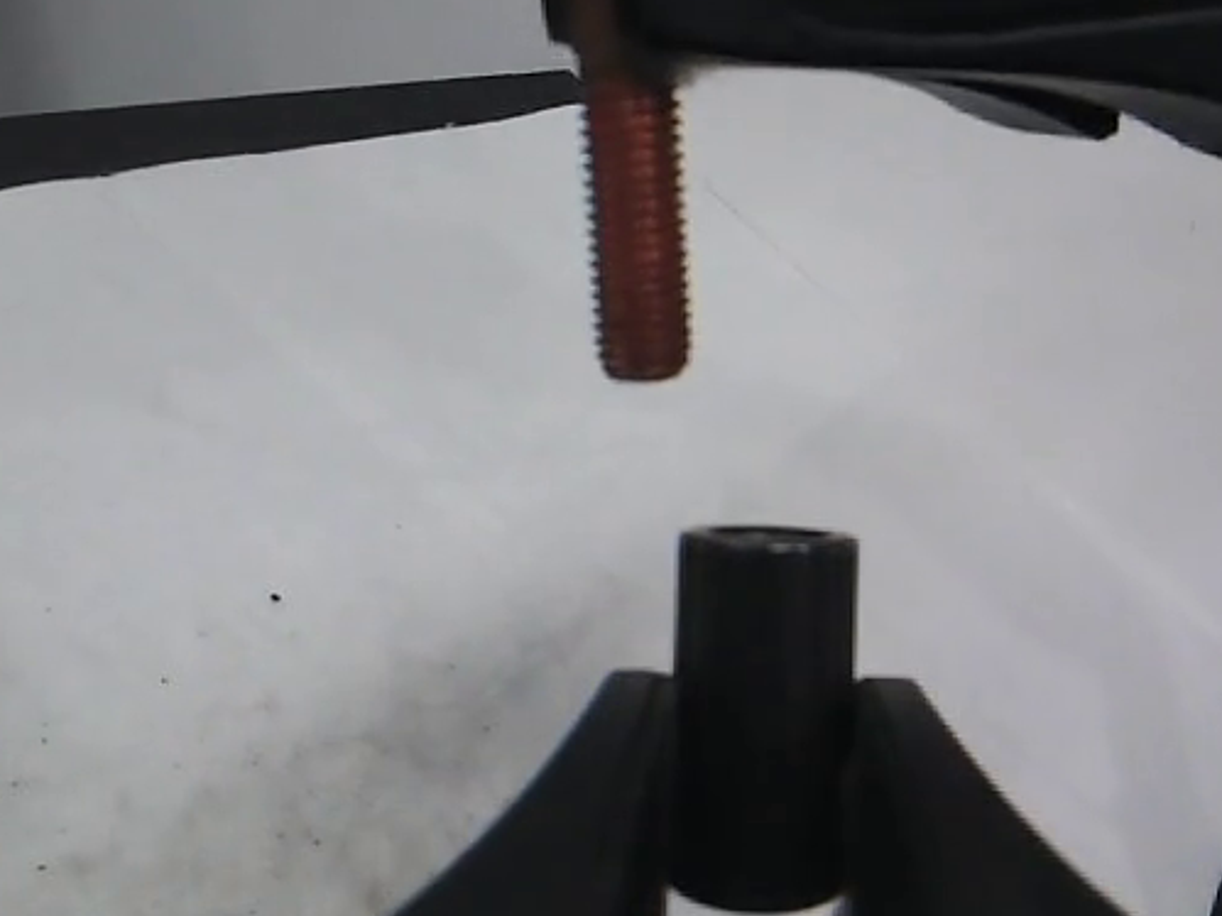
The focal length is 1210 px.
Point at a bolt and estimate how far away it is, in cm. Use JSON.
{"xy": [642, 233], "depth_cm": 11.3}
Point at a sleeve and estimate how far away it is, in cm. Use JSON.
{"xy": [765, 713], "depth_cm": 11.0}
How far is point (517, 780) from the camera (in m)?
0.430
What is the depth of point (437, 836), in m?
0.401
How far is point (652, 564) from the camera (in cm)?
54.3
